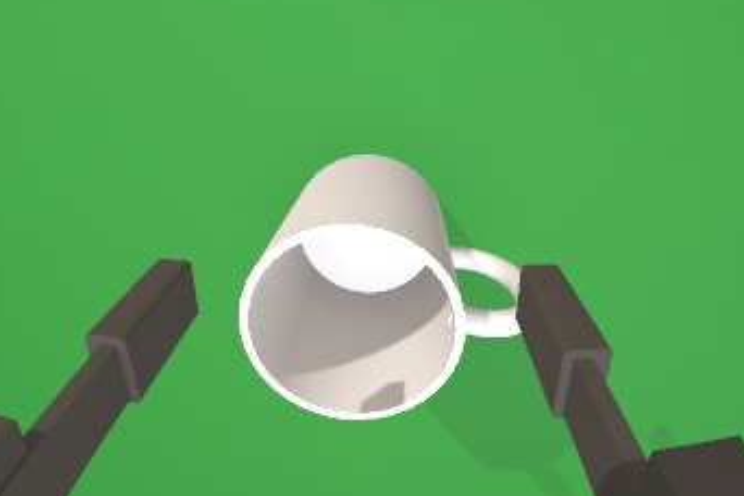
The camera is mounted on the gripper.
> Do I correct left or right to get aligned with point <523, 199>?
right
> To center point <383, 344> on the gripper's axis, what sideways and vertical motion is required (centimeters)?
0.5 centimeters right, 6.9 centimeters down
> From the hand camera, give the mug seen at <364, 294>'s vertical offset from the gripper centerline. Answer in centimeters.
7.1 centimeters down
